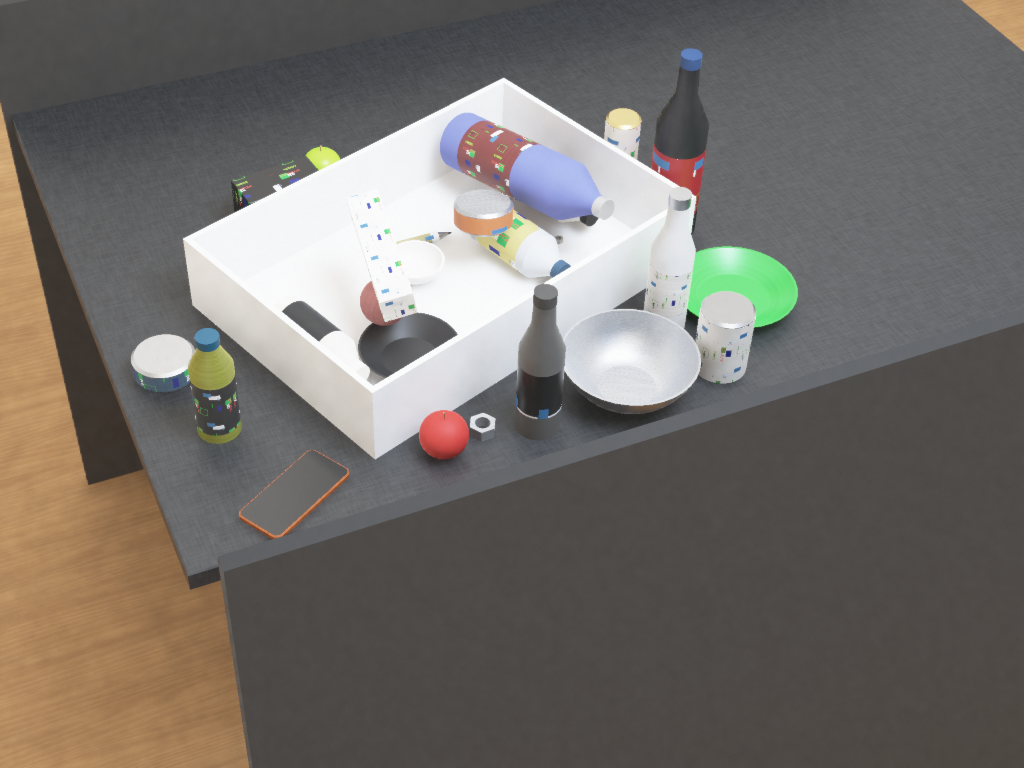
1. Using depth, how far is the bottle seen at [526, 249] from the bowl seen at [630, 360]?
A) 0.14 metres
B) 0.23 metres
C) 0.63 metres
D) 0.38 metres
B)
2. Work out how far the bottle seen at [526, 249] is from the camera's viewpoint.
A) 4.85 metres
B) 2.26 metres
B)
3. Need the closer of the spot at pixel [236, 116] and the bowl seen at [630, 360] to the camera.
A) the spot at pixel [236, 116]
B) the bowl seen at [630, 360]
B)
4. Camera distance of the can seen at [162, 363]?
A) 7.57 metres
B) 2.10 metres
C) 4.94 metres
D) 3.22 metres
B)
